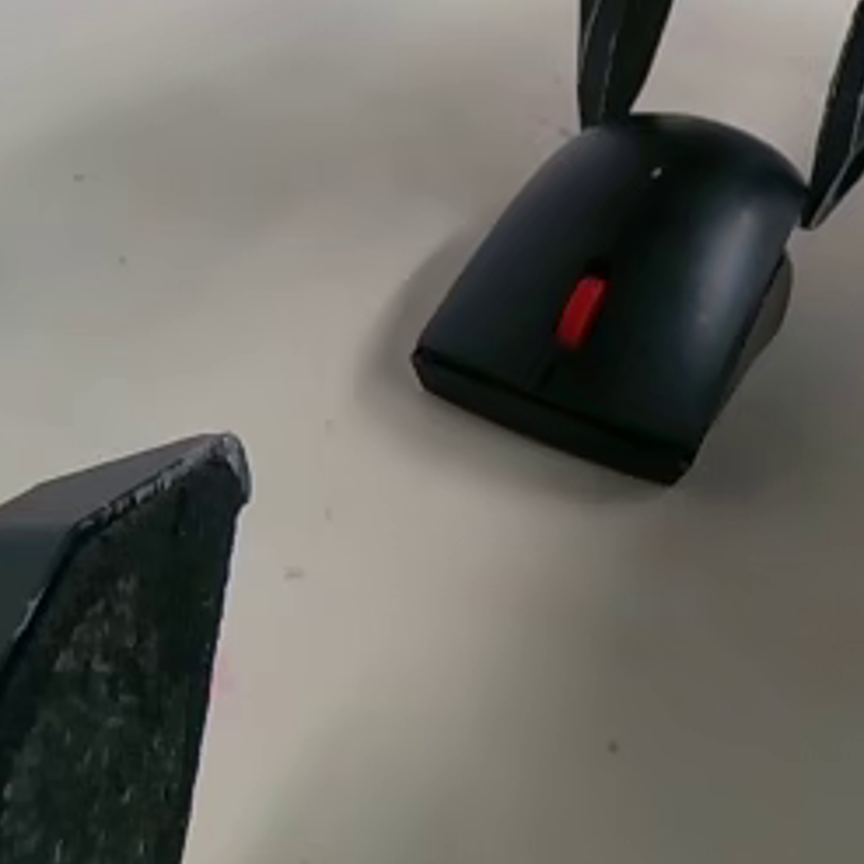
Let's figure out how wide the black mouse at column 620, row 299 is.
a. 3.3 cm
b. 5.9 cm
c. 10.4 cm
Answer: b. 5.9 cm
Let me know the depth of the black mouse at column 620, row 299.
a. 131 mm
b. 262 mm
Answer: b. 262 mm
